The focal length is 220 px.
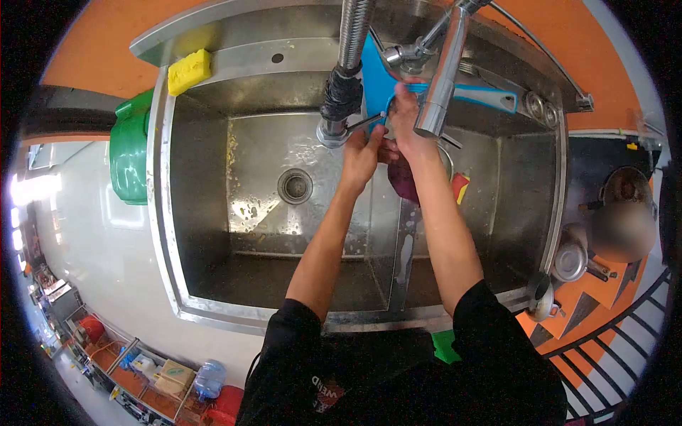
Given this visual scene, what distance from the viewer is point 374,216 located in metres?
0.707

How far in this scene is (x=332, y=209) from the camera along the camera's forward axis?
0.335 metres

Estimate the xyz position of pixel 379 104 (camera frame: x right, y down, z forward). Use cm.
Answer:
(5.6, -18.1, 32.1)

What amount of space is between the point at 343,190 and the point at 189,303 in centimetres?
49.8

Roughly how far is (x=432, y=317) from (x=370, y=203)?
40.3 centimetres

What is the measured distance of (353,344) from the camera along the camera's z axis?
45.5 centimetres

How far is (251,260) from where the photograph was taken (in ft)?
2.409

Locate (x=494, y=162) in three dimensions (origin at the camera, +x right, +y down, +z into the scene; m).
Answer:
(0.602, -0.212, 0.711)

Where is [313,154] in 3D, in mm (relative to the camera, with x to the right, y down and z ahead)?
(-103, -194, 677)

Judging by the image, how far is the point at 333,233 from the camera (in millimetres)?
331

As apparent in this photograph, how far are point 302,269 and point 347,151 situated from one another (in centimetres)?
20.4

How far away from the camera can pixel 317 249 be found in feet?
1.055

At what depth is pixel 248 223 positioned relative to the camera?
2.322 feet

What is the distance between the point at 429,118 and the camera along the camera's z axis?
0.177 metres

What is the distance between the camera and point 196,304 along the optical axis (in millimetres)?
434
